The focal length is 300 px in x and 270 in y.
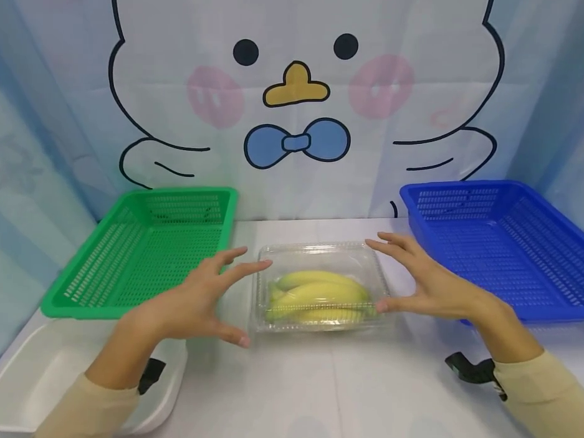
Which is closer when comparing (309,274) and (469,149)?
(309,274)

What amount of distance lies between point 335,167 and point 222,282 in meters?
0.390

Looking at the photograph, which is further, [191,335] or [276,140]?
[276,140]

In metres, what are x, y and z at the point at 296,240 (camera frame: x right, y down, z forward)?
(0.011, 0.055, 0.684)

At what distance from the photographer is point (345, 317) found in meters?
0.505

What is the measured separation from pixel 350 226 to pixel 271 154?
26.7cm

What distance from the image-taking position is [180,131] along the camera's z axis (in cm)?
60.4

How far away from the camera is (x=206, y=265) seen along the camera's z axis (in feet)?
1.391

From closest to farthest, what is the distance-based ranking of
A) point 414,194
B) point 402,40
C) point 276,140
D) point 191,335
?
point 191,335
point 402,40
point 276,140
point 414,194

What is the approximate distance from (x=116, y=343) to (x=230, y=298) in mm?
265

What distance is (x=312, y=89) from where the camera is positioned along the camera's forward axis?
0.566 m

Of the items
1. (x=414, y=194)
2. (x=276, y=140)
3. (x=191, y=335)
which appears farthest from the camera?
(x=414, y=194)

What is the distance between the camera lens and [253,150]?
0.601m

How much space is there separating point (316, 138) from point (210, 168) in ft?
0.784

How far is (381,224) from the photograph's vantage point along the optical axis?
73.5 cm

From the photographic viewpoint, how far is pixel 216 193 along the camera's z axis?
26.38 inches

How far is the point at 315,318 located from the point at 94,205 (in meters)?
0.585

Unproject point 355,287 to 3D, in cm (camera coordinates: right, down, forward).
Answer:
(11.2, 13.4, 53.5)

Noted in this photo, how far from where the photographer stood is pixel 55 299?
18.01 inches

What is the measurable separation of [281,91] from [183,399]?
573mm

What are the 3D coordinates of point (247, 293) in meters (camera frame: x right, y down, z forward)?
(-0.085, 0.156, 0.567)

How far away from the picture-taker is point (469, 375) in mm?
395

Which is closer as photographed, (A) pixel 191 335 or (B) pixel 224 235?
(A) pixel 191 335
